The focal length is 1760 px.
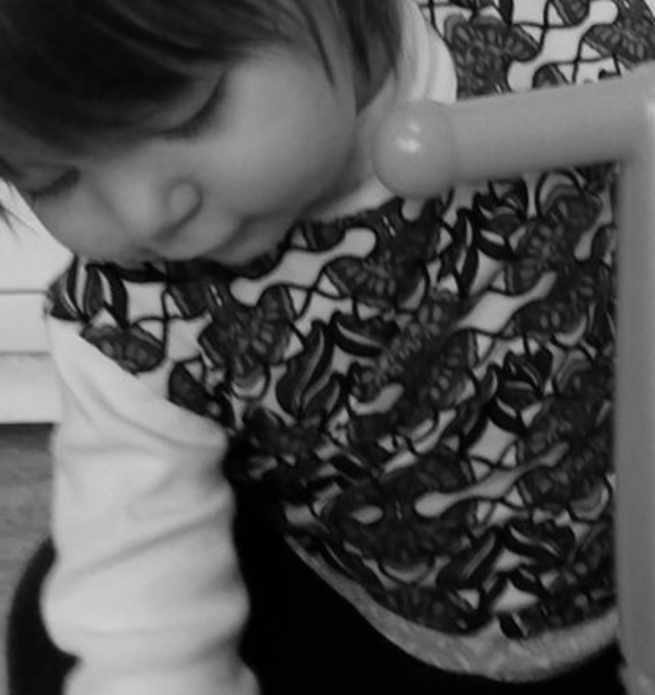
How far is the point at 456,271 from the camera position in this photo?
1.92 ft

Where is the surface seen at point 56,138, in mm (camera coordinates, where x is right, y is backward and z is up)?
(-72, -475, 55)

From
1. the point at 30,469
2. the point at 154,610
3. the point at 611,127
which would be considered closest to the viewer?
the point at 611,127

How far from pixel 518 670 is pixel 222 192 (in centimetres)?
25

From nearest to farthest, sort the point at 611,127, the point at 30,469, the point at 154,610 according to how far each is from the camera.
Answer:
1. the point at 611,127
2. the point at 154,610
3. the point at 30,469

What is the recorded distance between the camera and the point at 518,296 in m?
0.60

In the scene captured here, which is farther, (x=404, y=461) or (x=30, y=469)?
(x=30, y=469)

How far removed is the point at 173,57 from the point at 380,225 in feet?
0.39

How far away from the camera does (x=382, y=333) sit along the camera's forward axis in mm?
583

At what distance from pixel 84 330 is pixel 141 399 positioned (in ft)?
0.09

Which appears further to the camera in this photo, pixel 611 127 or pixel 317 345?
pixel 317 345

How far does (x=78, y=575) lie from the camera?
0.56 metres

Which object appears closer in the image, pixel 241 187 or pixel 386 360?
pixel 241 187

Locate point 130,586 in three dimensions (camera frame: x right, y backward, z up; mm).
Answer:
(-61, -555, -75)

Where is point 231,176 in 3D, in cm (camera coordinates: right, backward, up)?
(-3, -49, 5)

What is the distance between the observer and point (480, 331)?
23.5 inches

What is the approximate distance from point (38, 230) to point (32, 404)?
0.44 ft

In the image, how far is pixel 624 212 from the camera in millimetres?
479

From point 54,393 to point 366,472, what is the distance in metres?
0.59

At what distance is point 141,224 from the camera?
0.49 m

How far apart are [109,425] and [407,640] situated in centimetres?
16

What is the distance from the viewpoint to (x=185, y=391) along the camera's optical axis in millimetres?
570

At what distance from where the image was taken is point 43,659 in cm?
64
